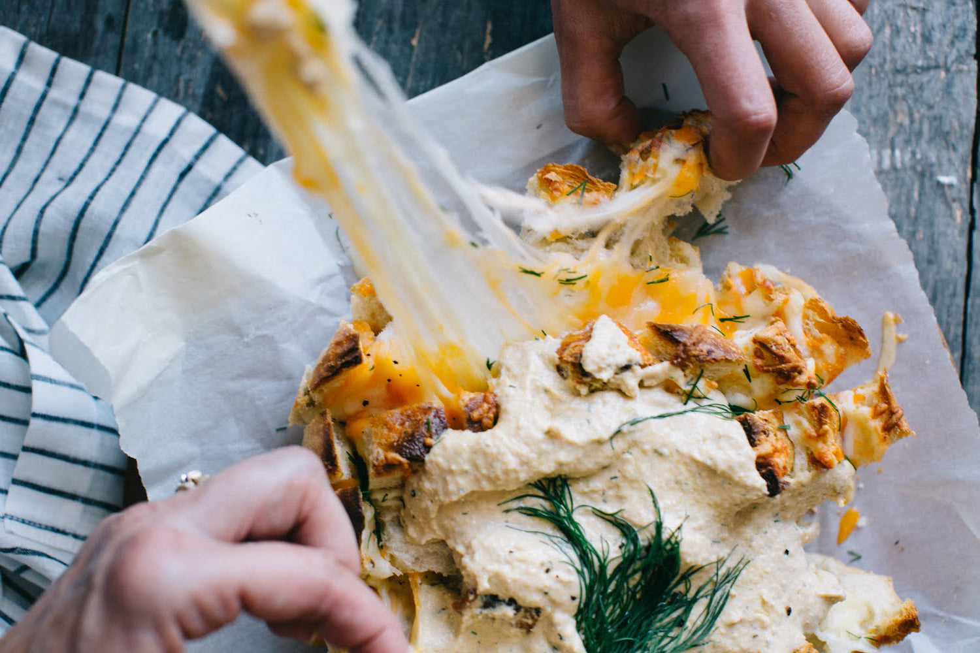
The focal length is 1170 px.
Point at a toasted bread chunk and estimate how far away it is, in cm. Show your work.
Location: (330, 367)
Edge pixels: (290, 423), (364, 322)
Size in pixels = sqrt((364 - 290)**2 + (423 - 322)**2) = 125 px
Actual size ~ 3.6 cm
Depth = focal length * actual size / size in pixels = 1170 * 3.6 / 125 = 33.7 cm
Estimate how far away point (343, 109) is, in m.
0.282
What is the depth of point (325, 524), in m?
0.287
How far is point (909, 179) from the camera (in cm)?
42.1
